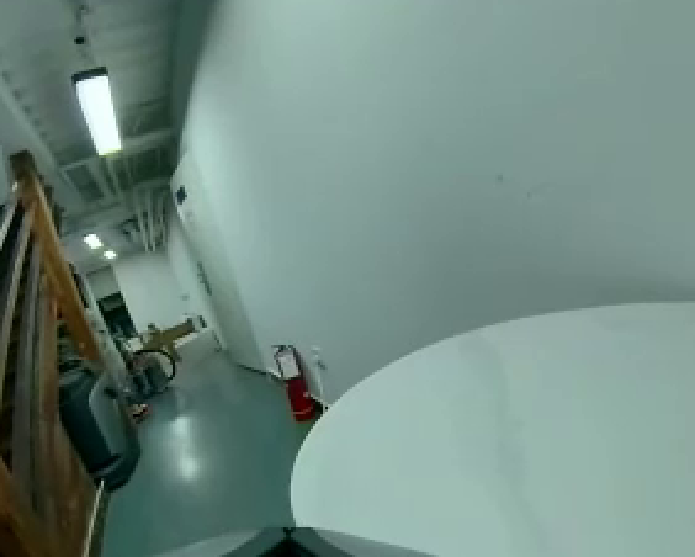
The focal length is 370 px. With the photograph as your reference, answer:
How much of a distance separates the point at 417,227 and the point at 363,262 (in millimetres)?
295

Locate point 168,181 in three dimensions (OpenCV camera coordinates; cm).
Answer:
(-193.5, -114.0, 386.6)

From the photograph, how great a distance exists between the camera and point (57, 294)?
221.2 cm

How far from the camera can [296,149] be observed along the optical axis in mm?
1326

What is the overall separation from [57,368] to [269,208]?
1591 millimetres

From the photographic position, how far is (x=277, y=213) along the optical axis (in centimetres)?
166.5

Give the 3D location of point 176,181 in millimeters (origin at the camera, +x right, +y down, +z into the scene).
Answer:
(-1552, -950, 3253)

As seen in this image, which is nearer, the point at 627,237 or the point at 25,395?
the point at 627,237

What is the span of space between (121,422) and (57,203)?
106.19 inches

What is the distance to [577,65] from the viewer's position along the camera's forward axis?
1.649 ft

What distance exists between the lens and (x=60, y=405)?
5.109 ft

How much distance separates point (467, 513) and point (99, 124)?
2.918 metres

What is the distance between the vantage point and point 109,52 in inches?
78.29

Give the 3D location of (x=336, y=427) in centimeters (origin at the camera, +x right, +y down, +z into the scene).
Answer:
(-1.0, 16.6, 39.4)

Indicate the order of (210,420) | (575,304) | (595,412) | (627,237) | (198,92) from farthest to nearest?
(210,420) → (198,92) → (575,304) → (627,237) → (595,412)

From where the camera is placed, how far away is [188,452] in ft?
6.538

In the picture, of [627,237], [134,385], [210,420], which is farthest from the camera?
[134,385]

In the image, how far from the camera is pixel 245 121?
164.8 cm

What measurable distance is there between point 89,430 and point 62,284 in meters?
1.197

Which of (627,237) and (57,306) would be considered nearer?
(627,237)

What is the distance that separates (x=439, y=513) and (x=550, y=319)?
1.335 ft

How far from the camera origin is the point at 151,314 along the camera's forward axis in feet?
13.046

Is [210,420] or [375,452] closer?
[375,452]
